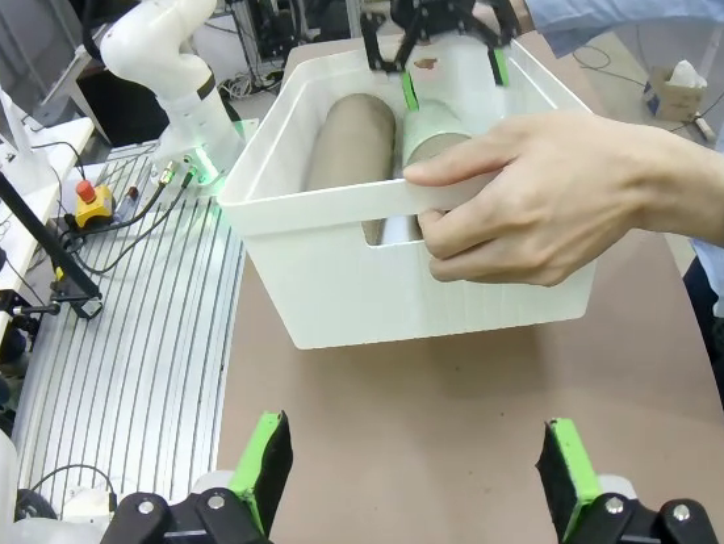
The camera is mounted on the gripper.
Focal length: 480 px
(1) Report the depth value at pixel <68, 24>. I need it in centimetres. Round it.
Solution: about 347cm
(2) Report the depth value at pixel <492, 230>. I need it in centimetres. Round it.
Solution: about 23cm
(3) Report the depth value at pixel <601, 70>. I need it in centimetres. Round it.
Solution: about 230cm
